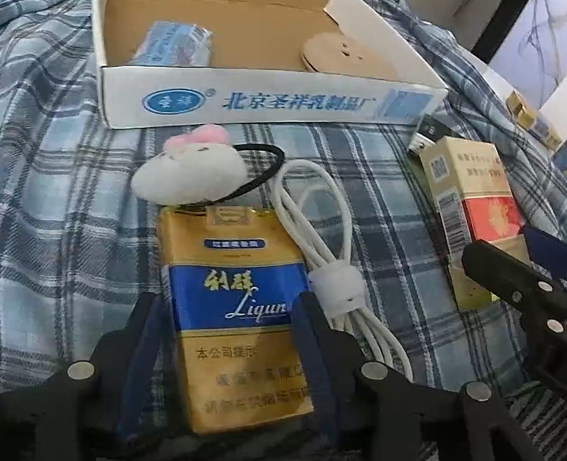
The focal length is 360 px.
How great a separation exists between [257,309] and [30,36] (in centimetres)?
23.3

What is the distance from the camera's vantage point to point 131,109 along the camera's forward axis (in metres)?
0.158

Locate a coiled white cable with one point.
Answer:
[321, 241]

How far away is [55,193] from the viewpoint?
13.7 centimetres

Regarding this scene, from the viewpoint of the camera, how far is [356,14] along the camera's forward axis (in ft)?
0.990

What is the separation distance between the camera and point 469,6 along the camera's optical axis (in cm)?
157.3

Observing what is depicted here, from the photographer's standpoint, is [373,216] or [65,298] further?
[373,216]

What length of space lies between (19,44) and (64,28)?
0.153 feet

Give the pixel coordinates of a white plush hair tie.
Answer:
(190, 171)

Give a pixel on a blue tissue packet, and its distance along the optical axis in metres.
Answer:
(175, 42), 0.177 metres

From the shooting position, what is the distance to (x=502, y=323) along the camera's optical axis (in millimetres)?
188

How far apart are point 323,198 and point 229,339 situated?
0.100m

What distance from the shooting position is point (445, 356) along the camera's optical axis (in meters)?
0.163

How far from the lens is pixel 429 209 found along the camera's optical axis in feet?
0.712

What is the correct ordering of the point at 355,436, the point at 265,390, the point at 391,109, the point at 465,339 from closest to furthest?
1. the point at 355,436
2. the point at 265,390
3. the point at 465,339
4. the point at 391,109

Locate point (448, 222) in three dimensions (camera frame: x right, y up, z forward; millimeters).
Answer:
(87, 3, 174)

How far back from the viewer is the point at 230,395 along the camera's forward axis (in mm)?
105

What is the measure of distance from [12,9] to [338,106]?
26.7cm

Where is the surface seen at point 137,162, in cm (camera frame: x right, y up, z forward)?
(-7.0, 3.3, 16.1)

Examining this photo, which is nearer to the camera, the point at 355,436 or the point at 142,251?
the point at 355,436

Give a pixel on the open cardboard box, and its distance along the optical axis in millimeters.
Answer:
(263, 103), 188 millimeters
